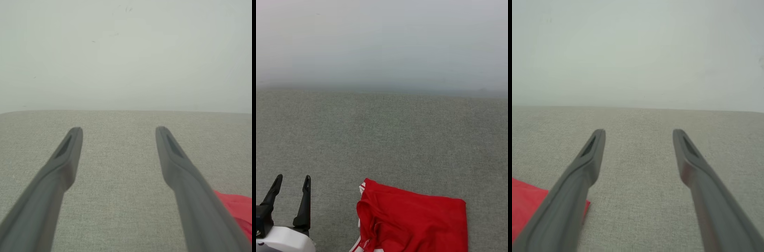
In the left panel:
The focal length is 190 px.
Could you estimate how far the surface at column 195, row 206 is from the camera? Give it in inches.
2.5 inches.
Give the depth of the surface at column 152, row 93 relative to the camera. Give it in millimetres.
667 millimetres.
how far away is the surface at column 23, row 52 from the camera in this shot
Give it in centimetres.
59.3 centimetres.
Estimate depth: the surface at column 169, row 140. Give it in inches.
3.7 inches.
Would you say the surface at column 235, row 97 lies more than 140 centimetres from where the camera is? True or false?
False.
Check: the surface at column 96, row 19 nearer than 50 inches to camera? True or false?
True.
